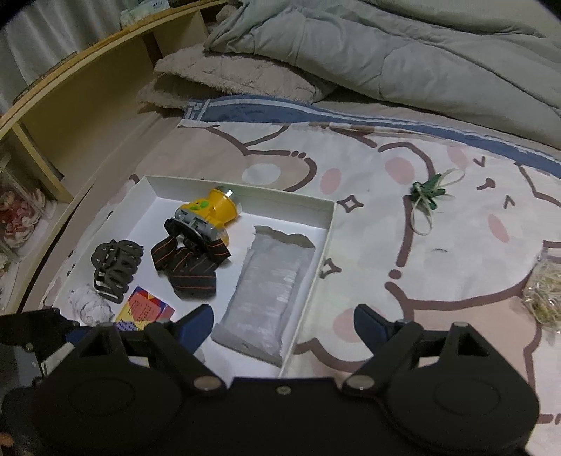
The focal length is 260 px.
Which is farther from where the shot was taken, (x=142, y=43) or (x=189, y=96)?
(x=142, y=43)

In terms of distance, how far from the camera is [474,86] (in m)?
0.380

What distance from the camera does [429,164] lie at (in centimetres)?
33.5

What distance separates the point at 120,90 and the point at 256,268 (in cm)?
90.6

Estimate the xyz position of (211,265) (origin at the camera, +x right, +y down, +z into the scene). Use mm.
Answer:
(-90, 27, 307)

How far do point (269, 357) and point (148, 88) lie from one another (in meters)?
0.766

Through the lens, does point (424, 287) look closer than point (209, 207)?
Yes

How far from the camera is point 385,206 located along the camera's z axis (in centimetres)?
32.8

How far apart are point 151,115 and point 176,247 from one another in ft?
1.790

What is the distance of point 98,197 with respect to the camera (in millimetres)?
475

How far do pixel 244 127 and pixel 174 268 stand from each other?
0.323m

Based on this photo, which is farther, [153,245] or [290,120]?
[290,120]

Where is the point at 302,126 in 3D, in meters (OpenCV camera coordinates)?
(0.031, -0.211, 0.440)

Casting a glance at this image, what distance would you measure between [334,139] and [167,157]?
12.46 inches

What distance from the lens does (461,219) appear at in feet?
0.948

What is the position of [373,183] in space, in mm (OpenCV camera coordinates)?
(124, -85, 350)

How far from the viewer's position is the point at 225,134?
47.6 centimetres

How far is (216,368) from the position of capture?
24.3 cm

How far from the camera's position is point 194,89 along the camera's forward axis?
0.549 m

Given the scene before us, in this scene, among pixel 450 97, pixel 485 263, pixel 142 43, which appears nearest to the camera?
pixel 485 263

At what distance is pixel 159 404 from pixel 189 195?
37.7cm

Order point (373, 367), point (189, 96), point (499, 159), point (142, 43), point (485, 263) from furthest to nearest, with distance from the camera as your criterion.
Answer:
point (142, 43) → point (189, 96) → point (499, 159) → point (485, 263) → point (373, 367)

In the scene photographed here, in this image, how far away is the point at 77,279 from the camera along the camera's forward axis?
28.9cm
